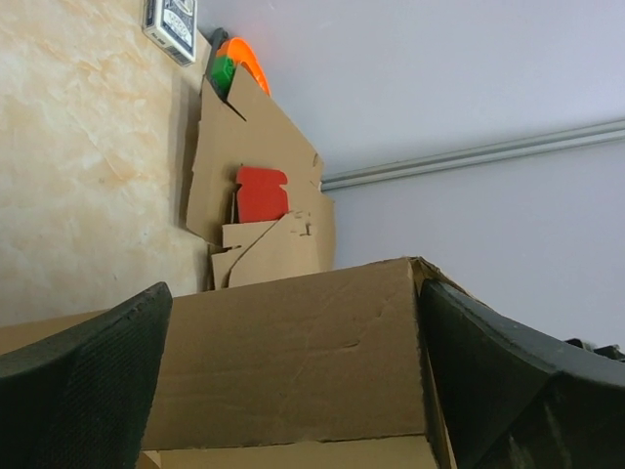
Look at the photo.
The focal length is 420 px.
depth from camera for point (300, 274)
698 mm
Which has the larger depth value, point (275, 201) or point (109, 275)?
Point (275, 201)
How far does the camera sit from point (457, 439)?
117 mm
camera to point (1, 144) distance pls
277 mm
